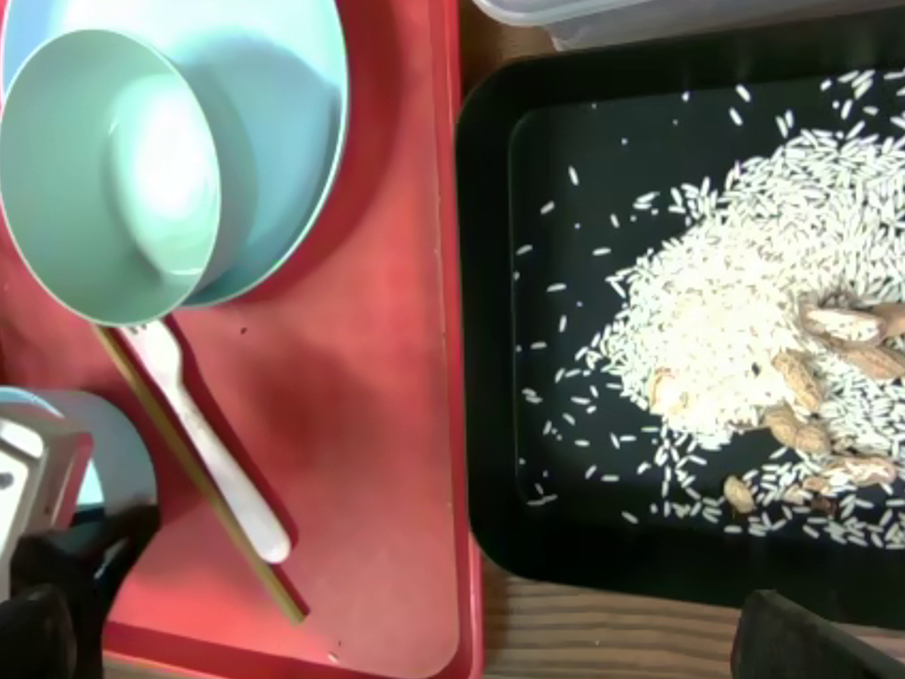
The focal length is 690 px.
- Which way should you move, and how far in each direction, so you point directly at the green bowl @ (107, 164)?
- Left: 14.4 centimetres; up: 2.3 centimetres
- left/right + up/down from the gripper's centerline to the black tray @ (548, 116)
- Right: 5.3 centimetres; up: 5.0 centimetres
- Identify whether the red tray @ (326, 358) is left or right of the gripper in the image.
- Left
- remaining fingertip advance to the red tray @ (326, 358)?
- 21.8 centimetres
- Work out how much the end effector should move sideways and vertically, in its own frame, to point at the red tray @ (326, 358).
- Left: 3.6 centimetres; down: 5.6 centimetres
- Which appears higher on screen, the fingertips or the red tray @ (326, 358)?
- The red tray @ (326, 358)
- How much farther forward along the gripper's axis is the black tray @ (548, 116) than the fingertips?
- 20.3 centimetres
